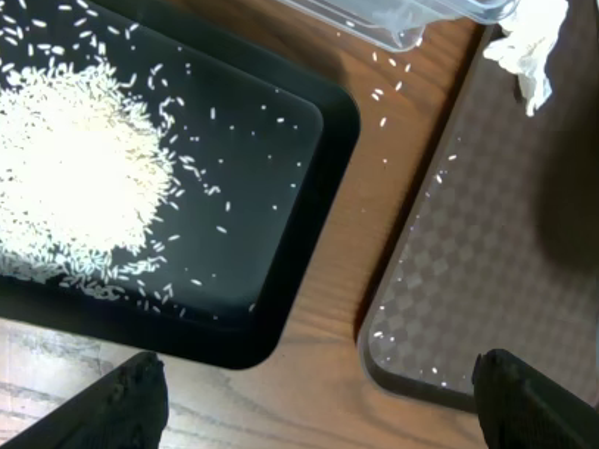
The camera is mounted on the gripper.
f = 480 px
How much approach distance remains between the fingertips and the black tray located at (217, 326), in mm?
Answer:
185 millimetres
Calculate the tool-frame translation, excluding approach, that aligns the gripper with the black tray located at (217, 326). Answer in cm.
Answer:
6.7 centimetres left, then 14.2 centimetres down
